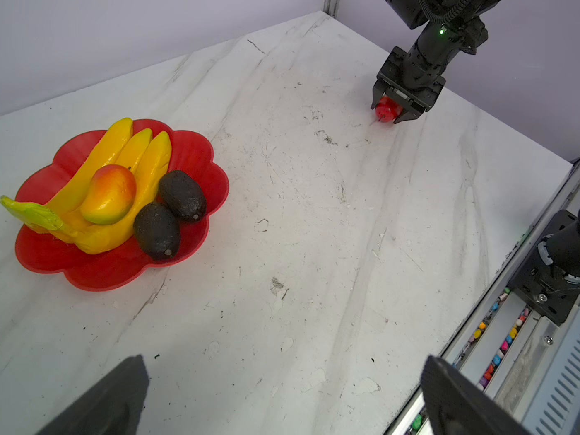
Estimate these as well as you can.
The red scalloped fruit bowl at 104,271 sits 32.6 cm from the camera.
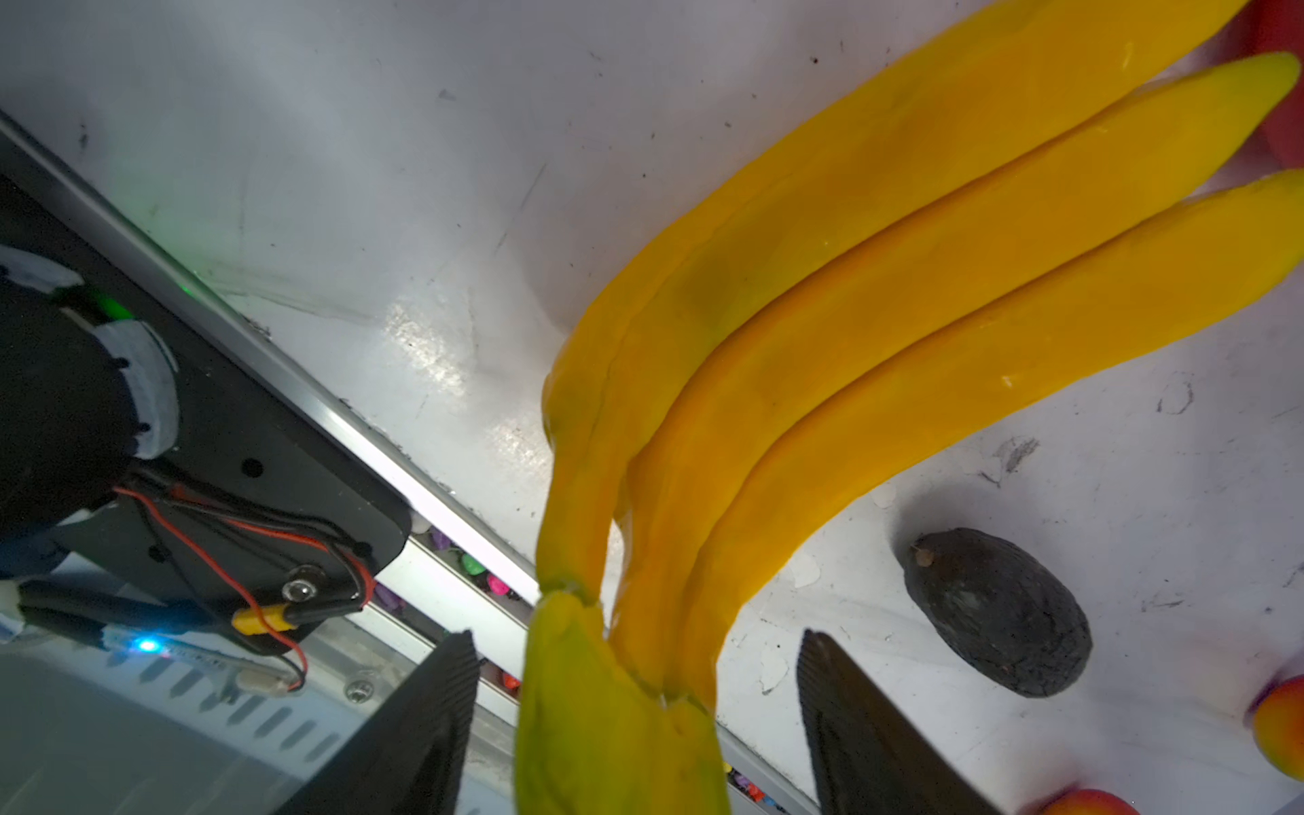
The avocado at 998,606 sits 17.7 cm from the camera.
